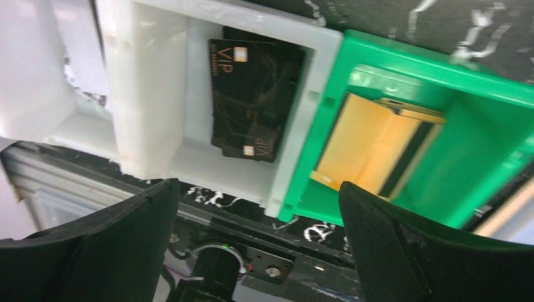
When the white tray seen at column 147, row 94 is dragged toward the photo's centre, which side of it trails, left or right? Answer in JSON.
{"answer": "left"}
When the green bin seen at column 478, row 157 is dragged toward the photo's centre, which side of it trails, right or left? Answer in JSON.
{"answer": "right"}
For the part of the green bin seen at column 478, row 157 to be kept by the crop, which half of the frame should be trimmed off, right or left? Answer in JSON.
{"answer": "left"}
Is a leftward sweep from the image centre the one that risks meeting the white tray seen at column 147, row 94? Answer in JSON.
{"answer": "yes"}
